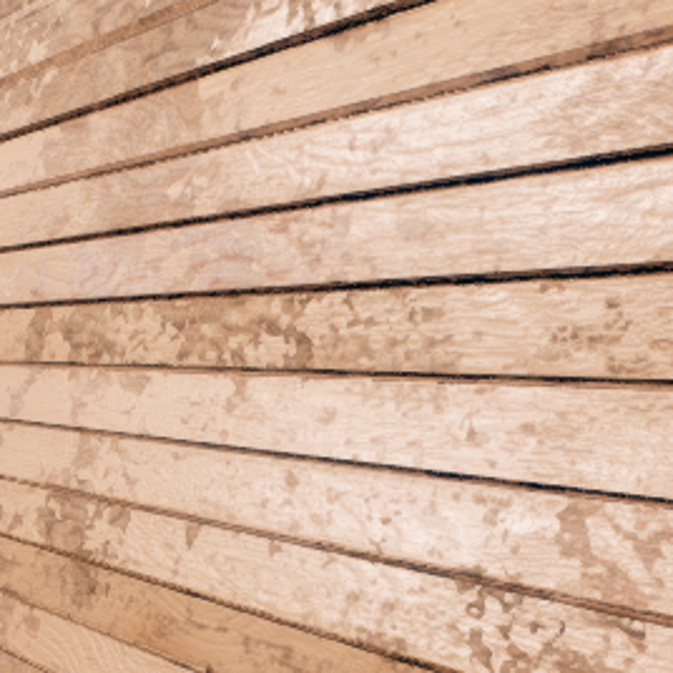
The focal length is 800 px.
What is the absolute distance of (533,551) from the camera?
1662 millimetres

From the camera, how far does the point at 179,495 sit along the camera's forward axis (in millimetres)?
2273

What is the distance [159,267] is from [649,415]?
1.47 metres

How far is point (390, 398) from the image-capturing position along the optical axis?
76.4 inches

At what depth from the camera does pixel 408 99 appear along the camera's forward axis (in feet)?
6.81

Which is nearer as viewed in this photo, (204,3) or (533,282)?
(533,282)

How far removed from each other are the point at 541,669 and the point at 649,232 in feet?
2.82

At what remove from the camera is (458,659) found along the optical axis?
1692 mm

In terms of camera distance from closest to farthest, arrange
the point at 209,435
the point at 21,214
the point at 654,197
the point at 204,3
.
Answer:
1. the point at 654,197
2. the point at 209,435
3. the point at 204,3
4. the point at 21,214

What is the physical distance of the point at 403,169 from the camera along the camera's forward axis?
2031mm

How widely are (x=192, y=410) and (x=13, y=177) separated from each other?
4.47ft

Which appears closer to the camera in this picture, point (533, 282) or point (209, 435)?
point (533, 282)

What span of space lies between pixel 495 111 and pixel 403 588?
105cm

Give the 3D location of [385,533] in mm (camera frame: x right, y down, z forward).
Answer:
(112, 466, 1860)

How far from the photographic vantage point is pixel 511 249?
6.01 feet

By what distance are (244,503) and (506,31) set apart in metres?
1.23

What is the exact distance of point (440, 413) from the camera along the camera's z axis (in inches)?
73.0

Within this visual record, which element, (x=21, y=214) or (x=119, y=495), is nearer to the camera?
(x=119, y=495)

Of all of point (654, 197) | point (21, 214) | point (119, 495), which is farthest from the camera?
point (21, 214)

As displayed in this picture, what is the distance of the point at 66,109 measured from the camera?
2.91 m

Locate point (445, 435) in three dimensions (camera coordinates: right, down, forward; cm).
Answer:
(23, 23, 183)

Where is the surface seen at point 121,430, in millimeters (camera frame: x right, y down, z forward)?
(-679, 299, 2465)

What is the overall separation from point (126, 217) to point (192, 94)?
407 mm
